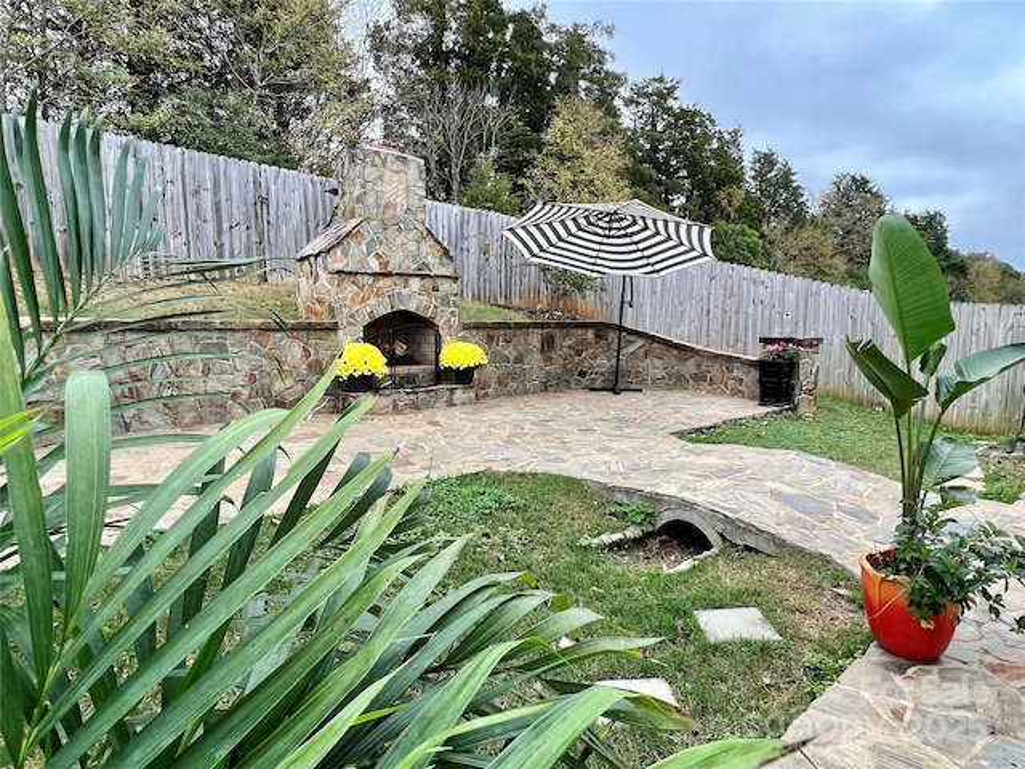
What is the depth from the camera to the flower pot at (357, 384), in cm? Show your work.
Edges: (340, 382), (373, 382)
Physical span across the line of sight ≈ 38.2 cm
Apparent span = 373 - 340 = 33 px
Focal length ≈ 570 px
Distance from the camera = focal length × physical span / apparent span = 570 × 38.2 / 33 = 659.8 cm
